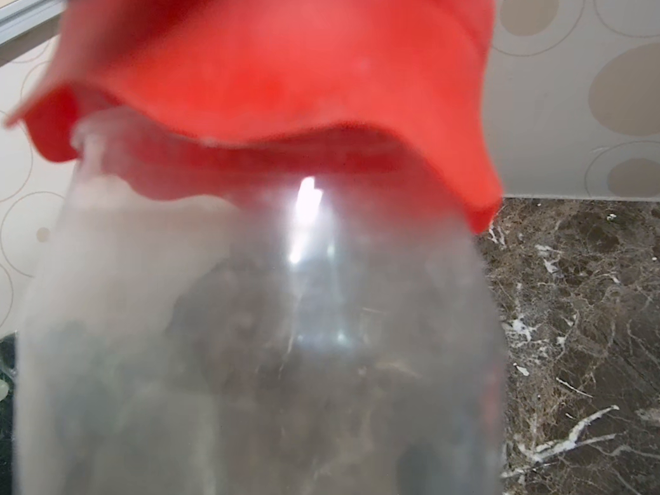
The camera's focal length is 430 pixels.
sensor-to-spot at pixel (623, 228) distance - 55.2cm.
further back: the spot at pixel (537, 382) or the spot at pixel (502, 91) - The spot at pixel (502, 91).
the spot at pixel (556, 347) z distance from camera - 46.3cm.
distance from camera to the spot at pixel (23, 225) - 46.9cm.
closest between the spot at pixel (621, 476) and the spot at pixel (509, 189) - The spot at pixel (621, 476).
